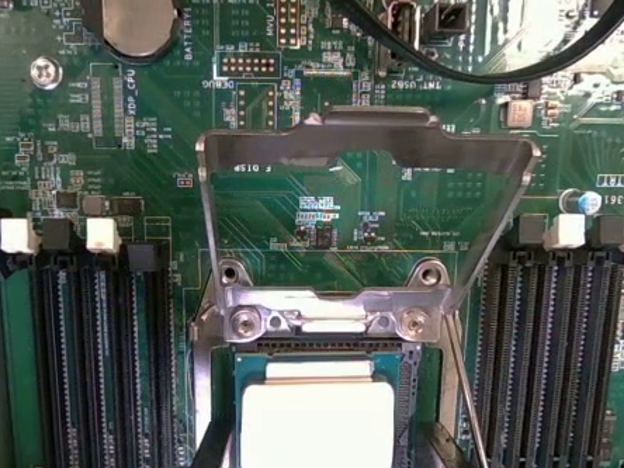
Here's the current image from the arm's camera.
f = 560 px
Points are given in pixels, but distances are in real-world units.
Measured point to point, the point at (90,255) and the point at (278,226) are 5 cm apart.
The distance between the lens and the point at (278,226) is 15 cm.
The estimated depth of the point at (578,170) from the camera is 16 cm.
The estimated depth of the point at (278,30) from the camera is 15 cm.
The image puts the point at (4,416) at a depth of 15 cm.
